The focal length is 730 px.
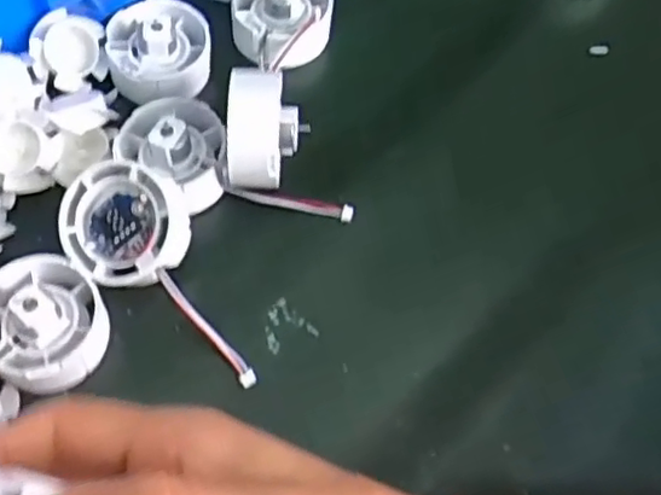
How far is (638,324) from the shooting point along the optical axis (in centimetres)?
34.9

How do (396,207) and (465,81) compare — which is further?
(465,81)

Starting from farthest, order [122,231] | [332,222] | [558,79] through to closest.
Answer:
1. [558,79]
2. [332,222]
3. [122,231]

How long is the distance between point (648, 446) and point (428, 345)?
0.098 metres

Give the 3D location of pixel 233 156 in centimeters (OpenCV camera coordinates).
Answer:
(-4.4, -4.1, 33.1)

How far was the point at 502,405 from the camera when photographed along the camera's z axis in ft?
1.037

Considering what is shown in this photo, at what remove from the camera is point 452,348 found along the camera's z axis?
33.0cm

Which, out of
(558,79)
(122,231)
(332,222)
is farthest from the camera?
(558,79)

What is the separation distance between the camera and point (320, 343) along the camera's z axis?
1.081ft

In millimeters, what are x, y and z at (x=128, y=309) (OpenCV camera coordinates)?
(-92, 28, 327)

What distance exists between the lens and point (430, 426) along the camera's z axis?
0.312 metres

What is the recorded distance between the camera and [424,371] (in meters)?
0.324

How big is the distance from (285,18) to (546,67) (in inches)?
5.71

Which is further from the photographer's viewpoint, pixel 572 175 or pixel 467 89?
pixel 467 89

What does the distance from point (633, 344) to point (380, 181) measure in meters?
0.137

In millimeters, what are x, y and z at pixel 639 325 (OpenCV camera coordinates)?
(138, 35, 349)

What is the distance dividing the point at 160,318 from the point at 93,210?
57 mm

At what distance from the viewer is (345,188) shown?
371 millimetres

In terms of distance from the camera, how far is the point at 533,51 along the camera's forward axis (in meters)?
0.436

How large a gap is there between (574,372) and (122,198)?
8.42 inches

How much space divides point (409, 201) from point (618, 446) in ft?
0.460

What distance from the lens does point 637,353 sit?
0.343 m

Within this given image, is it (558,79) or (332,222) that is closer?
(332,222)
